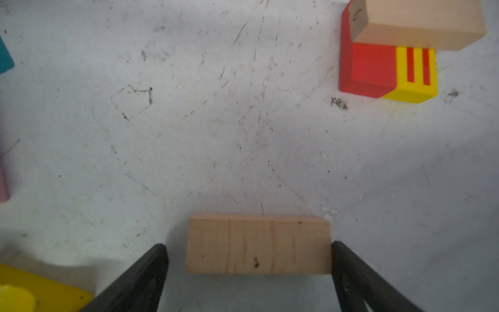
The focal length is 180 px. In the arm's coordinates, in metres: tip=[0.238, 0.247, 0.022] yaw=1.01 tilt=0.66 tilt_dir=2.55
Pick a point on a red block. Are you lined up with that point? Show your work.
Red block: at (368, 63)
Where the gripper would land, going straight down: (244, 251)
Error right in the picture ≈ 0.079 m
Error up in the picture ≈ 0.102 m
Picture right, in the arm's axes = (cos(yaw), sin(yaw)) = (cos(1.01), sin(1.01)) = (0.532, 0.847)
Picture up, in the arm's axes = (-sin(yaw), cos(yaw)) = (-0.847, 0.532)
Move = error right × picture right + error up × picture up = 0.079 × (0.532, 0.847) + 0.102 × (-0.847, 0.532) = (-0.044, 0.121) m
New position = tip + move = (0.238, 0.247) + (-0.044, 0.121) = (0.194, 0.368) m
Distance to move = √((-0.044)² + 0.121²) = 0.129 m
Lined up (within 0.02 m)? 0.129 ≥ 0.02, so no
